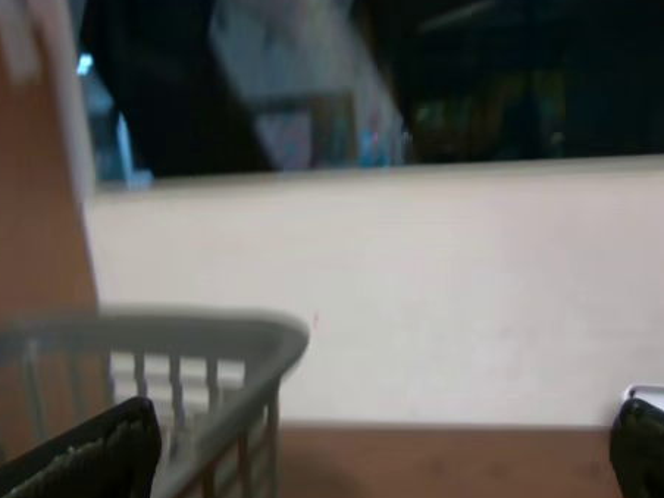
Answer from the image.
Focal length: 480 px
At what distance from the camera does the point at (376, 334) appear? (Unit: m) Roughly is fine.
approximately 0.70 m
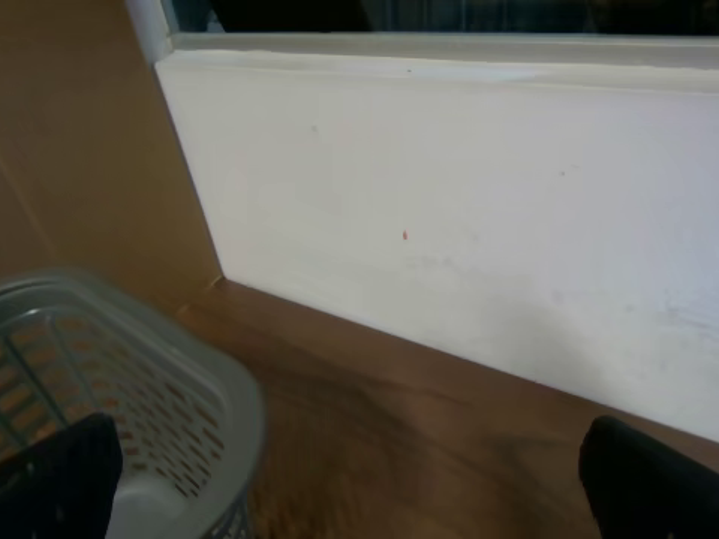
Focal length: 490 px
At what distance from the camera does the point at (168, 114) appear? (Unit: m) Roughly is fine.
approximately 0.65 m
